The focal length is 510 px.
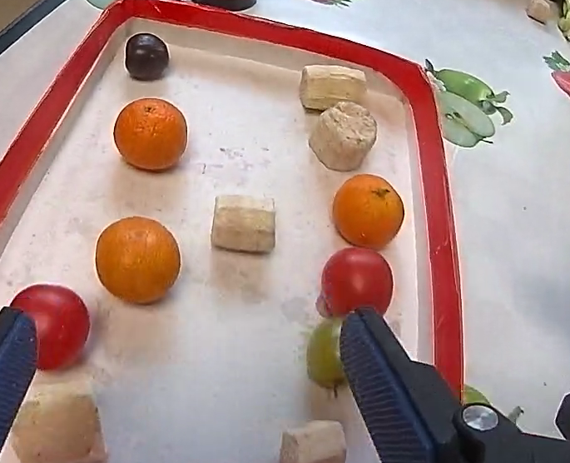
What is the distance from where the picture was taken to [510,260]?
0.899 feet

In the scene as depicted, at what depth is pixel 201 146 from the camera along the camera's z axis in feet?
0.876

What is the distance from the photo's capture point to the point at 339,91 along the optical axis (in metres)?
0.290

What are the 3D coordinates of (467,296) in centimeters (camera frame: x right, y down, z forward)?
(9.5, 3.4, 25.2)

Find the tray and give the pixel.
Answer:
(445, 216)

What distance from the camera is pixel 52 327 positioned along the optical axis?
0.551 feet

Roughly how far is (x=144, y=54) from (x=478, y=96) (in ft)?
0.813

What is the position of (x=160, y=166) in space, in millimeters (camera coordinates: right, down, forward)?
(-61, -31, 243)

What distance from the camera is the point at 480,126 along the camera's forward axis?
342mm

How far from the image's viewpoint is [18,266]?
20.2 cm

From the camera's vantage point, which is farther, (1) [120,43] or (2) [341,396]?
(1) [120,43]

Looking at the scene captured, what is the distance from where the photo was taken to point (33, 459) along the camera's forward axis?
14.2 centimetres

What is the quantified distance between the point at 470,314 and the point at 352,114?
121mm

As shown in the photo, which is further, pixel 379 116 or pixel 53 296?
pixel 379 116

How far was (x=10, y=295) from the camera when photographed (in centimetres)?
19.3

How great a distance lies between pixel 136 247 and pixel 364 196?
10.6 centimetres

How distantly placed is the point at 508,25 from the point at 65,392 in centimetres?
51.2

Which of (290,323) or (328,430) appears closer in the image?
(328,430)
